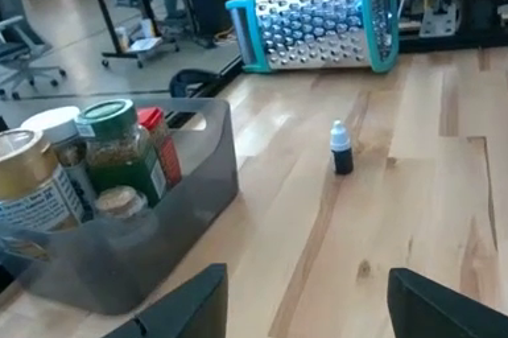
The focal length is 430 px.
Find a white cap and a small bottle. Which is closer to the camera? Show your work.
White cap: at (50, 120), depth ≈ 31.8 cm
Small bottle: at (341, 143), depth ≈ 38.4 cm
Depths: 31.8 < 38.4
Answer: white cap
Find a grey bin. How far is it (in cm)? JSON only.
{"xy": [103, 263], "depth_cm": 26.7}
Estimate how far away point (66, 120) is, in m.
0.314
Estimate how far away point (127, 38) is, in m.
4.540
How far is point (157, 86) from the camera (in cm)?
354.4
